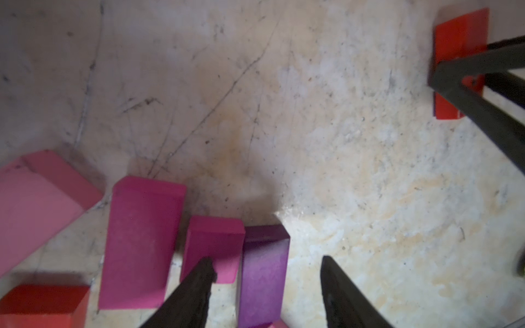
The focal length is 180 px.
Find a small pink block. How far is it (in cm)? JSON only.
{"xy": [216, 235], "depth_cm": 9.6}
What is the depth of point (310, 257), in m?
0.138
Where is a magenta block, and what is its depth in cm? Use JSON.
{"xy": [146, 201], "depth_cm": 8.3}
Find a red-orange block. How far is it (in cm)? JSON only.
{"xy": [53, 305], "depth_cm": 8.5}
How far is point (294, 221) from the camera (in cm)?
12.7
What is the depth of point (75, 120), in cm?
8.1
